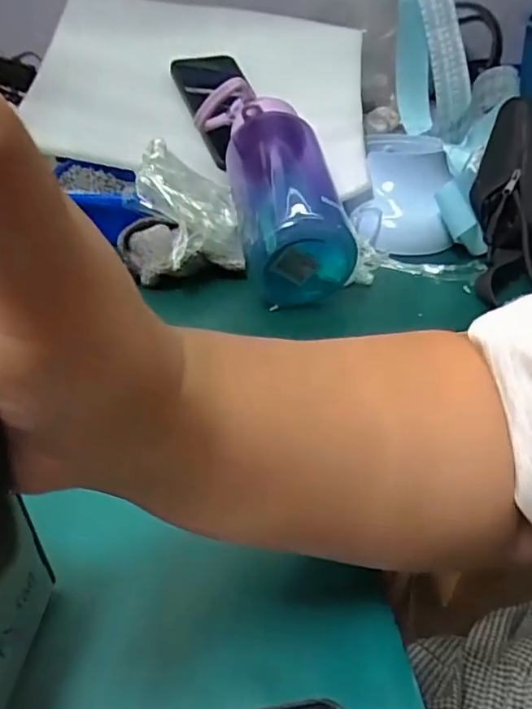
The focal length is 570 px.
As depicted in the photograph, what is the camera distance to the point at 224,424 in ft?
0.556

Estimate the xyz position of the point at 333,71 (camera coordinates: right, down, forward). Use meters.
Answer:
(0.091, -0.382, 0.768)

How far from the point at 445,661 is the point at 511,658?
47 mm

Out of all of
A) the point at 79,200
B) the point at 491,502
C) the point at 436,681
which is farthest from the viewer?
the point at 79,200

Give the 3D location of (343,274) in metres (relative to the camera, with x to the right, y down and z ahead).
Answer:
(0.064, -0.066, 0.469)

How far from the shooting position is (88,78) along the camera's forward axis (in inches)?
25.66

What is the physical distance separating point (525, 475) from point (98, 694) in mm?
201

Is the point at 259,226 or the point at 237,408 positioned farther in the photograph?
the point at 259,226

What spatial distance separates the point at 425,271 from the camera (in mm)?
516

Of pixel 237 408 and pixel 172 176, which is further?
pixel 172 176

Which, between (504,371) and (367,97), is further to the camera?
(367,97)

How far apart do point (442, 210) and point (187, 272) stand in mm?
247

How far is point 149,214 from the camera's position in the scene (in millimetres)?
511

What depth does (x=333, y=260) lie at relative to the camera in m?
0.449

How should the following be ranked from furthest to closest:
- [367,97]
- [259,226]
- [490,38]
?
[490,38] > [367,97] > [259,226]

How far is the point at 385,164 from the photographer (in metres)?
0.546

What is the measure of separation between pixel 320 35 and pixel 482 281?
0.438 metres

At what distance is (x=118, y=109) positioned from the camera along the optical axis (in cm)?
64.2

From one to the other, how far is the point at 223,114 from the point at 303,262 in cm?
18.7

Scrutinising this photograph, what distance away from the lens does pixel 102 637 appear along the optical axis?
0.257 m

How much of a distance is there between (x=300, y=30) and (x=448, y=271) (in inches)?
16.14

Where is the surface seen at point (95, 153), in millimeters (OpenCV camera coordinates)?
(-172, -204, 576)

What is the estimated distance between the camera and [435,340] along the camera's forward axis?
0.270 meters
